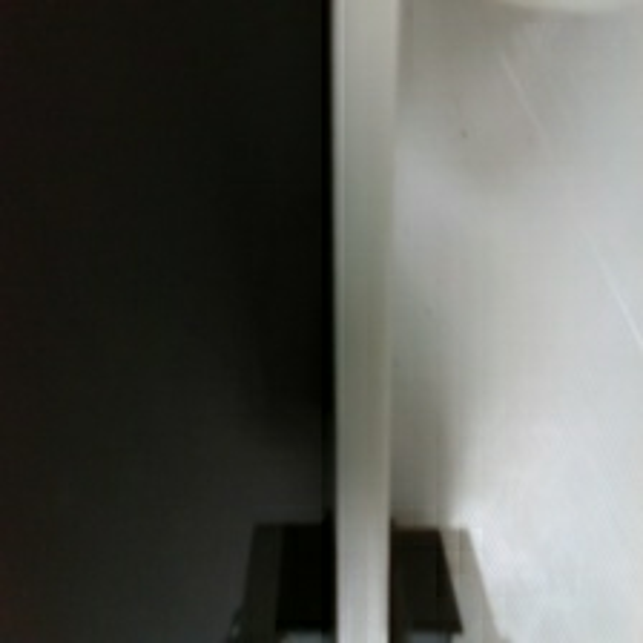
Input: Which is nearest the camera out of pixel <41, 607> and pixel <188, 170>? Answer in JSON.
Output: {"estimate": "pixel <188, 170>"}
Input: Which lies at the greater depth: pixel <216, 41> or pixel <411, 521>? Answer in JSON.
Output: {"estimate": "pixel <411, 521>"}
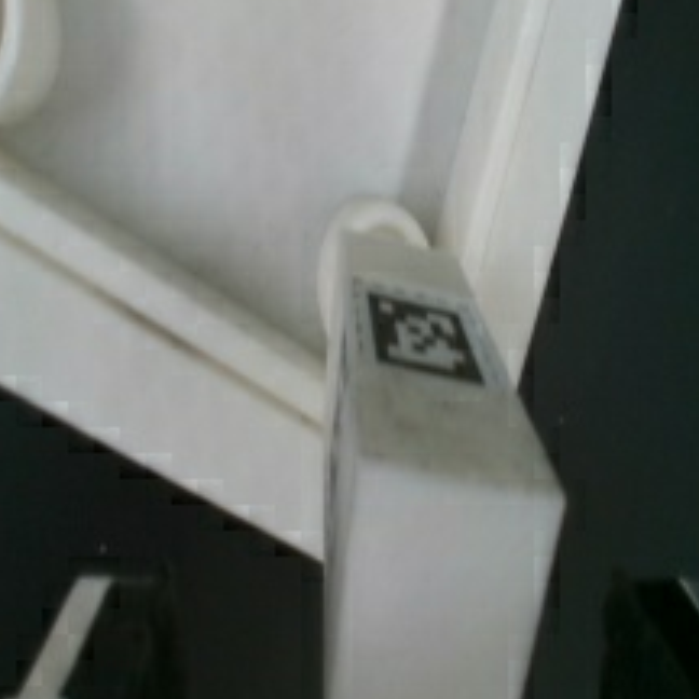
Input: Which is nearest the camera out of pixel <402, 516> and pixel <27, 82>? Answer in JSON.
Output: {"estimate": "pixel <402, 516>"}
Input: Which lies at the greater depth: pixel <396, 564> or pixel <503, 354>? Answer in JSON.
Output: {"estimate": "pixel <503, 354>"}
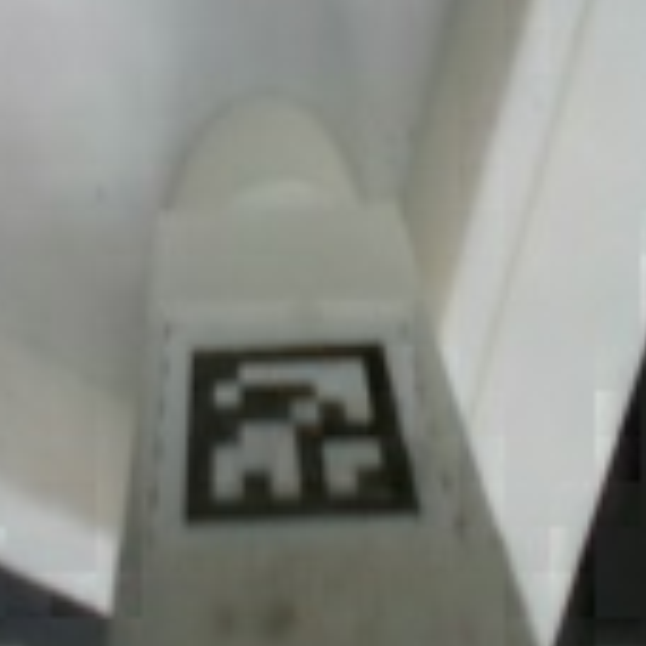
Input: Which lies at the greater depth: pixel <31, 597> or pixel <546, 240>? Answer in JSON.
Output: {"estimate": "pixel <31, 597>"}
